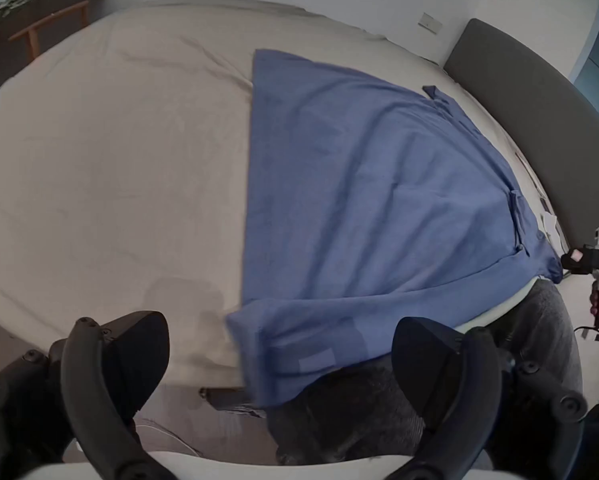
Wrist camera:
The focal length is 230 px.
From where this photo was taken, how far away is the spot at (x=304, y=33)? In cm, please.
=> Roughly 50.5 centimeters
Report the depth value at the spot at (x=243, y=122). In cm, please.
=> Roughly 23.4 centimeters
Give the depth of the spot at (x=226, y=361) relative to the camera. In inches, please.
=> Roughly 5.4 inches
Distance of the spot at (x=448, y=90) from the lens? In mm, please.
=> Roughly 704 millimeters
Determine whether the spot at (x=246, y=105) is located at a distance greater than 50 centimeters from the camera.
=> No
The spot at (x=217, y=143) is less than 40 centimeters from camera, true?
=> Yes
